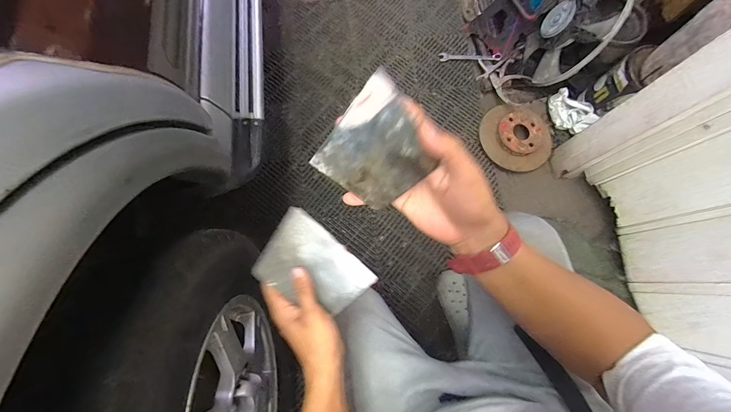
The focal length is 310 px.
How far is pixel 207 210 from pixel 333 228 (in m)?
0.349

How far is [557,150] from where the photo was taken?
94.6 cm

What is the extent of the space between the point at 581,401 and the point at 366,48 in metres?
1.052

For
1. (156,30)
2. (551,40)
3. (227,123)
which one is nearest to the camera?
(156,30)

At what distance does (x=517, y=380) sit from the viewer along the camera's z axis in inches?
17.83

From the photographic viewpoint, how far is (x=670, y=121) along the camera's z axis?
0.605 metres

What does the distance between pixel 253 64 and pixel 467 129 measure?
25.86 inches

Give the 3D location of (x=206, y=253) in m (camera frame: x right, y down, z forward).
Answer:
(-0.243, 0.073, 0.468)

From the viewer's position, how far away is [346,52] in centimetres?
103.9

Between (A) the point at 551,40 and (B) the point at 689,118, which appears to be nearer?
(B) the point at 689,118

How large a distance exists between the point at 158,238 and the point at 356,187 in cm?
59.3

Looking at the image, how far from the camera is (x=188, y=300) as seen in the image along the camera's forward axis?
0.400 metres

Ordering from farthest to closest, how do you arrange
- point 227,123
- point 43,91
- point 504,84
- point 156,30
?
point 504,84, point 227,123, point 156,30, point 43,91

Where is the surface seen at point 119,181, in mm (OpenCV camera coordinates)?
(-201, -20, 251)

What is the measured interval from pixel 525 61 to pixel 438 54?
0.930 ft

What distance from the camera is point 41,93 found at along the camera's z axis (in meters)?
0.204

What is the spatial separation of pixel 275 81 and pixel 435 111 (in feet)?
1.794

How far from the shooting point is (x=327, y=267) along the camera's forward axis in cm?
41.7

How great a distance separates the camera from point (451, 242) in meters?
0.324

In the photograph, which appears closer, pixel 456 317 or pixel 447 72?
pixel 456 317

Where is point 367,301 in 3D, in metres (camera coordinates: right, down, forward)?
(0.004, 0.182, 0.585)

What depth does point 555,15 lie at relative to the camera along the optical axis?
0.887 meters

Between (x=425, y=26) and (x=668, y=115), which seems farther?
(x=425, y=26)
